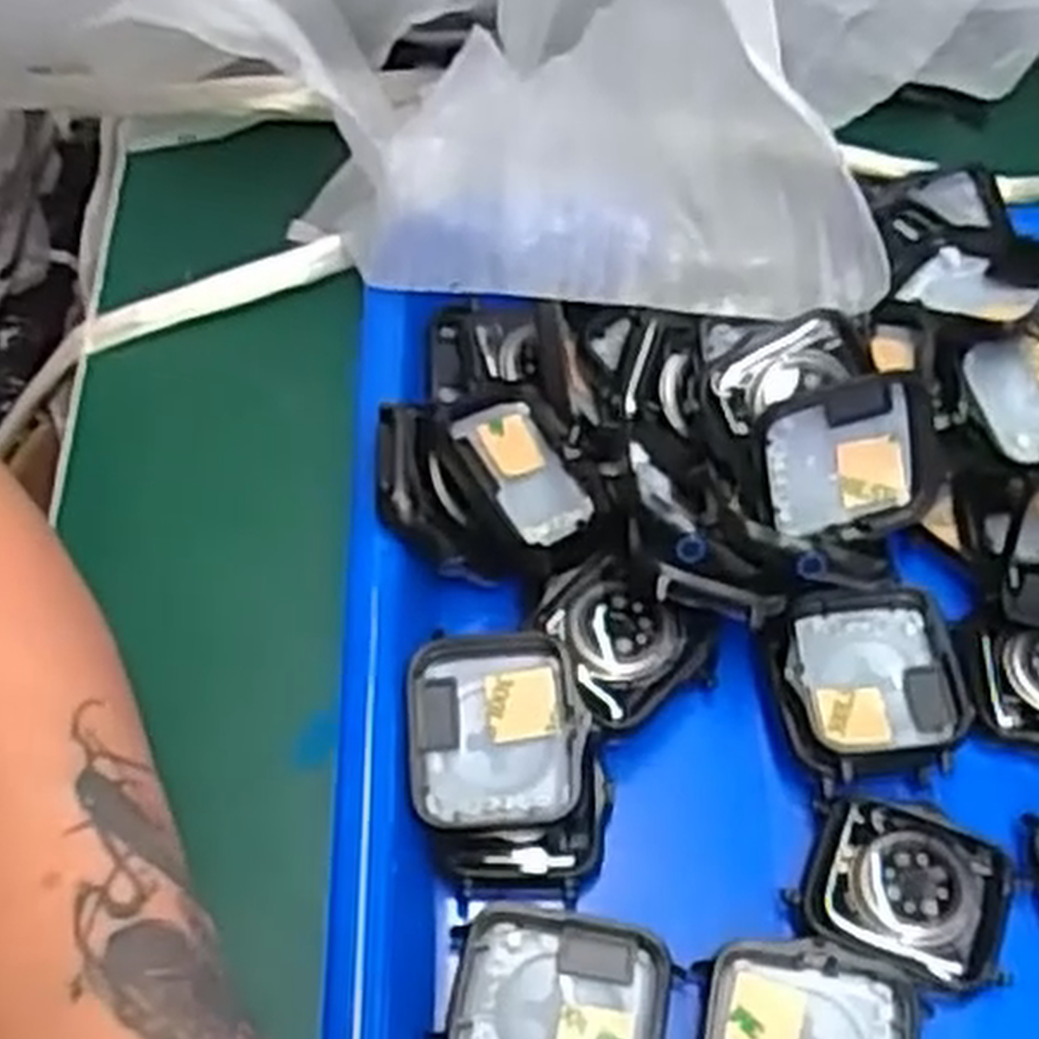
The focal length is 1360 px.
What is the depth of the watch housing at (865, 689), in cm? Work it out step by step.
Opposite edges: (847, 594), (883, 775)
Real span ≈ 4.2 cm
Span in pixels = √((883 - 847)² + (775 - 594)²) = 185 px
Distance = focal length · real span / span in pixels = 1360 · 4.2 / 185 = 30.9 cm
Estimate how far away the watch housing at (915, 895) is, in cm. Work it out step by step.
Opposite edges: (812, 845), (1003, 934)
Real span ≈ 4.5 cm
Span in pixels = √((1003 - 812)² + (934 - 845)²) = 211 px
Distance = focal length · real span / span in pixels = 1360 · 4.5 / 211 = 29.0 cm
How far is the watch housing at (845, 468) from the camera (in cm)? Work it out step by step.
Opposite edges: (755, 458), (934, 458)
Real span ≈ 4.1 cm
Span in pixels = 934 - 755 = 179 px
Distance = focal length · real span / span in pixels = 1360 · 4.1 / 179 = 31.2 cm
